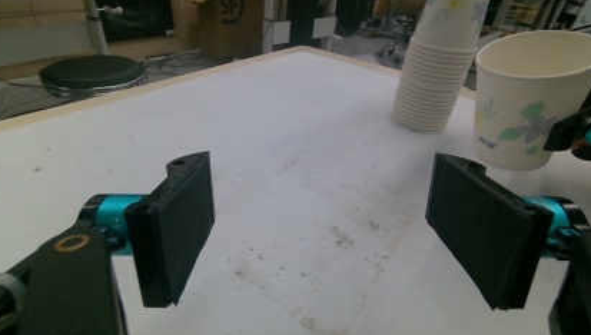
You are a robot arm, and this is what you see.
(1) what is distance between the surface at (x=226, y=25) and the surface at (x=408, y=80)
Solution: 228.4 cm.
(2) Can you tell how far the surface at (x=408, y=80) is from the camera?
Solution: 36.8 cm.
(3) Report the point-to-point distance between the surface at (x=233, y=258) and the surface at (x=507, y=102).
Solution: 21.0 cm.
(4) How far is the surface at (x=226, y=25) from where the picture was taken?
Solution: 233.1 cm.
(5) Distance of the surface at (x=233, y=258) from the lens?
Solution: 20.4 cm.
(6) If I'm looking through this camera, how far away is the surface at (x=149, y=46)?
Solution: 243.0 cm.
